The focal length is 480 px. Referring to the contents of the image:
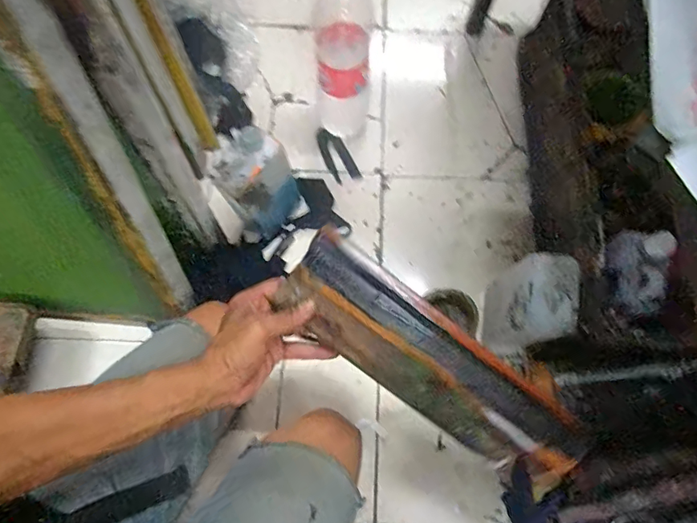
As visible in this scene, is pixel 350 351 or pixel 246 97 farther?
pixel 246 97

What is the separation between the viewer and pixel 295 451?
57.6 centimetres

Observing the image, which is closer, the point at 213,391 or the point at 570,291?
the point at 213,391

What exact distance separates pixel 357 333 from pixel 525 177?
0.51m

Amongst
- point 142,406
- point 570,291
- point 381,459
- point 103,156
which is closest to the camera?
point 142,406

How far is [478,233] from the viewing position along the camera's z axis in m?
0.81

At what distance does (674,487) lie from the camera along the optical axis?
598 millimetres

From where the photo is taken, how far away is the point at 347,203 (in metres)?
0.81

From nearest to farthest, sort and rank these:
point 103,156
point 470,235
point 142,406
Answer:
point 142,406 < point 103,156 < point 470,235

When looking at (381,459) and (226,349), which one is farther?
(381,459)

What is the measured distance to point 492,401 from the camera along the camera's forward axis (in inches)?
18.34

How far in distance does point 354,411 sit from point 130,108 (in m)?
0.51

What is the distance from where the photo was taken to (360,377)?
0.74m

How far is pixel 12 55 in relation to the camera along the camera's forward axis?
0.36m

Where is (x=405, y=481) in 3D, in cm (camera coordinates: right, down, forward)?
(8.4, 32.7, 71.9)

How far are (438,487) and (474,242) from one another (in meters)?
0.39

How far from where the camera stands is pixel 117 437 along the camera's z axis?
38.9cm

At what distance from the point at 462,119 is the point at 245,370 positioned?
636 millimetres

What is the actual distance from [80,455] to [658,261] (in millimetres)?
614

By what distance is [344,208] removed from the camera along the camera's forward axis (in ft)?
2.65

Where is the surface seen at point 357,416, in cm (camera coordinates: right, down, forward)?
(1.4, 23.4, 73.0)

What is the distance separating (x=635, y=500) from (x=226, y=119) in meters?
0.83

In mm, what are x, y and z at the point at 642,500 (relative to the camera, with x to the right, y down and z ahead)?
(367, 298, 606)
